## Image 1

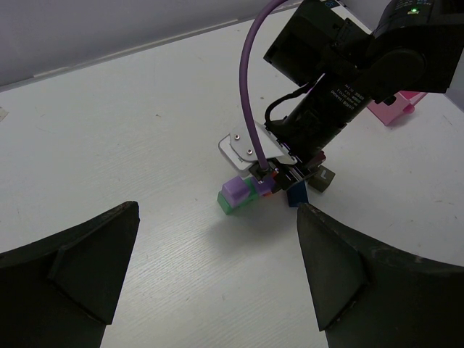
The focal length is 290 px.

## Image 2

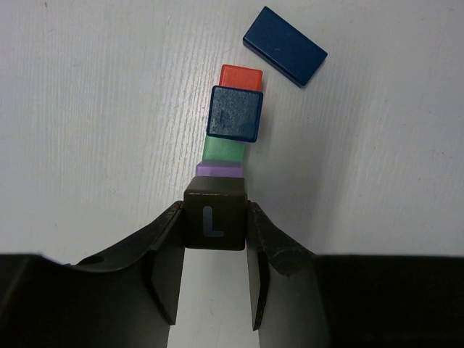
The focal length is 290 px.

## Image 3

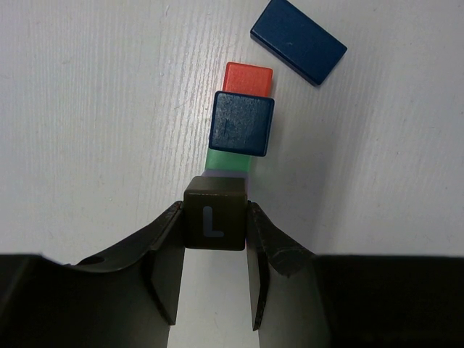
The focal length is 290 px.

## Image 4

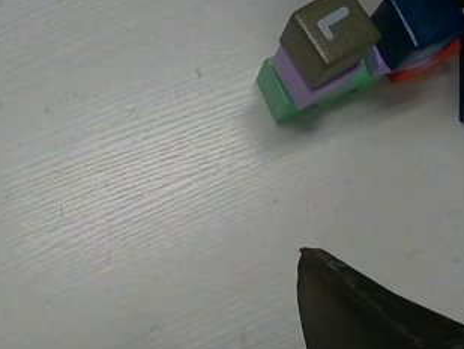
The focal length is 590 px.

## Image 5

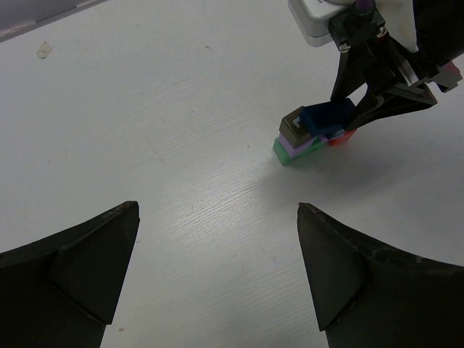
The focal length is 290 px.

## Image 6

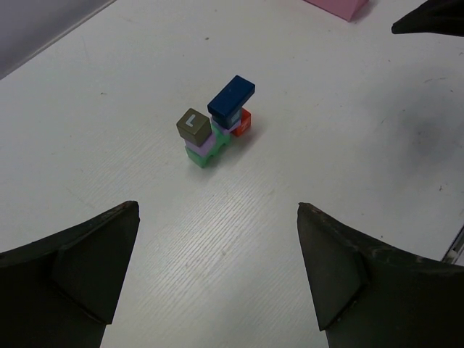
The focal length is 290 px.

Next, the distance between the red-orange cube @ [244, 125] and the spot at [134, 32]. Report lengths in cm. about 29.7 centimetres
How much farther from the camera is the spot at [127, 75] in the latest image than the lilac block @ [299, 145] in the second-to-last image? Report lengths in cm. 16.4 centimetres
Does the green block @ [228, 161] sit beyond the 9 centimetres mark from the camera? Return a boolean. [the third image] true
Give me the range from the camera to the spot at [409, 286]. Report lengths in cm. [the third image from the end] about 33.6 centimetres
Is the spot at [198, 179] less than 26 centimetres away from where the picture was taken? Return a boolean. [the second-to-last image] false
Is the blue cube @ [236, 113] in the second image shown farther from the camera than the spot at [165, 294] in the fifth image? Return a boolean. false
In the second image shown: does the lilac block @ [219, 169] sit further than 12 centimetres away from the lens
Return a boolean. true
